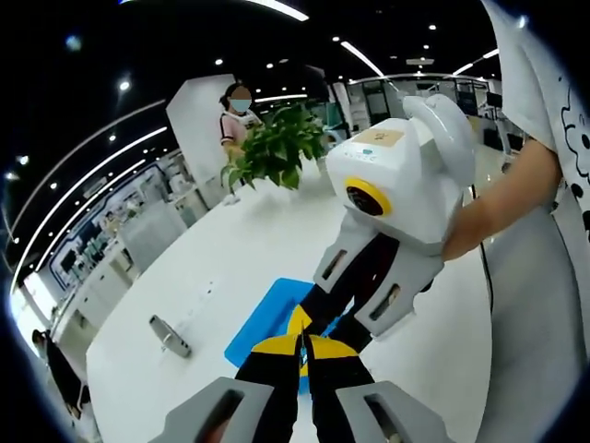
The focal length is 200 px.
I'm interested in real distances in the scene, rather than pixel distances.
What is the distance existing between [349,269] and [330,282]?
1.8 centimetres

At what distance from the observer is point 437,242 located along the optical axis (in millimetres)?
83

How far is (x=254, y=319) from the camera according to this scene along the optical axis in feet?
0.93

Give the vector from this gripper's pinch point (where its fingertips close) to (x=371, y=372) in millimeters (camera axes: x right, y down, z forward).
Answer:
(90, 126, 90)

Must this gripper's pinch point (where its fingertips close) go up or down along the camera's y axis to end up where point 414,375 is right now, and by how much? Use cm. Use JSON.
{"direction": "down", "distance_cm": 12.4}

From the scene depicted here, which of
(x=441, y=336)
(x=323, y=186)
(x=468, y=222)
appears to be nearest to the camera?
(x=468, y=222)

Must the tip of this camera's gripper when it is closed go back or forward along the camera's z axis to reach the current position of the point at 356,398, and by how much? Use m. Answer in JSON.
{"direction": "back", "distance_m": 0.071}

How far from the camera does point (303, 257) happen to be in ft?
1.48

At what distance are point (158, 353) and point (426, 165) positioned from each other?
57.3 cm

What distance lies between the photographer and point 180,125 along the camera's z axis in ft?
8.62

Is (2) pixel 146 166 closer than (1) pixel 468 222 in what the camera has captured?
No

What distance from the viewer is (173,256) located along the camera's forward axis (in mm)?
709

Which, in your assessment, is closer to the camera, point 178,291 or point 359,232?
point 359,232

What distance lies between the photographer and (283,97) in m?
4.14

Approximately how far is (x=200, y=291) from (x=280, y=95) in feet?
17.46

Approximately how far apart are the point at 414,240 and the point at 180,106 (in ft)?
13.13

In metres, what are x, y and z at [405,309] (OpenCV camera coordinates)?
(0.061, 0.044, 0.099)

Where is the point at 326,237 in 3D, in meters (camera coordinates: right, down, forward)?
(0.059, 0.002, 0.485)

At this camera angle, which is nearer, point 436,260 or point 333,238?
point 436,260

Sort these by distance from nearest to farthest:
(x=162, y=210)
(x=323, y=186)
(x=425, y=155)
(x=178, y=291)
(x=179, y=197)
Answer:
(x=425, y=155) < (x=178, y=291) < (x=323, y=186) < (x=162, y=210) < (x=179, y=197)

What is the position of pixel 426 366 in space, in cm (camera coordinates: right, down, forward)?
(16.6, 17.5, 17.8)

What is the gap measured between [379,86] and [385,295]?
239.44 inches

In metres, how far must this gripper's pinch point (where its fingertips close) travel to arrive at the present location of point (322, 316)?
0.02

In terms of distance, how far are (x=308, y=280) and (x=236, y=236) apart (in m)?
0.37

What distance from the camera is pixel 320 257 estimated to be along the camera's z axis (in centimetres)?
43.4

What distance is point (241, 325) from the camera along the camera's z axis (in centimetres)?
34.1

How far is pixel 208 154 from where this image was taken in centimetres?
288.1
